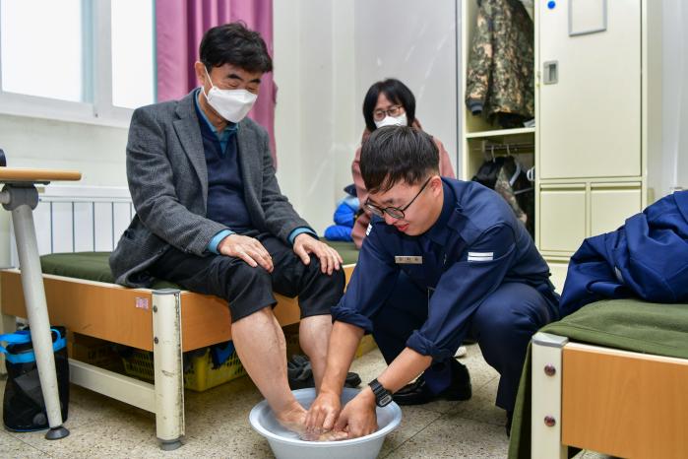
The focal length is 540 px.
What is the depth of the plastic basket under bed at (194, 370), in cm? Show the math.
Opposite edges: (124, 371), (243, 369)
Real span ~ 36.4 cm
Span in pixels = sqrt((243 - 124)**2 + (371 - 369)**2) = 119 px
Depth = focal length * real span / span in pixels = 540 * 36.4 / 119 = 165.2 cm
